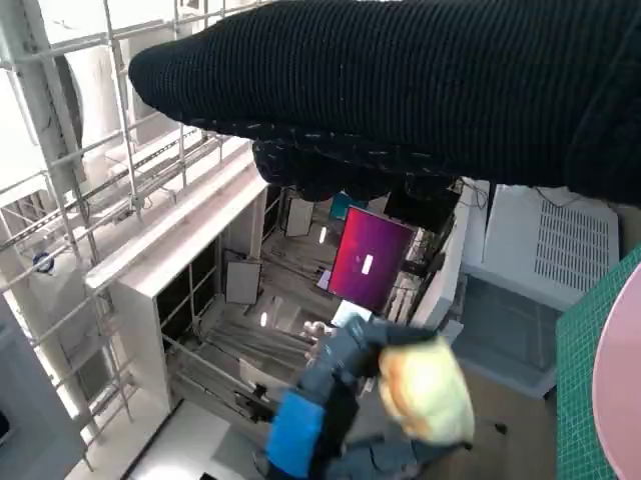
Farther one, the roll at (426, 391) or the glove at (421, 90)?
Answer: The roll lies farther out.
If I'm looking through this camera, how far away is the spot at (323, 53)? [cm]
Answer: 8.3 centimeters.
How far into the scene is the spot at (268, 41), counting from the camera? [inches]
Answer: That's 3.4 inches.
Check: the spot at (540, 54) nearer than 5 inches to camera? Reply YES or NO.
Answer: YES
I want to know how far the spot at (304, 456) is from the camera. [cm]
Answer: Roughly 22.7 centimeters.
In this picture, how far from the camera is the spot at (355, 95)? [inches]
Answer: I'd say 3.3 inches.
